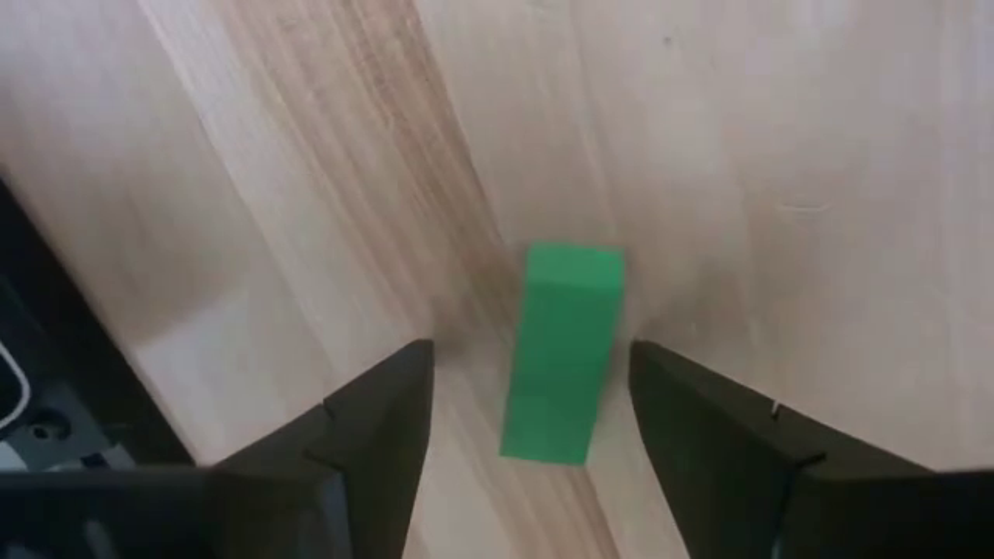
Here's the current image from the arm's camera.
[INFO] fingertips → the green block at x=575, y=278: 28 mm.
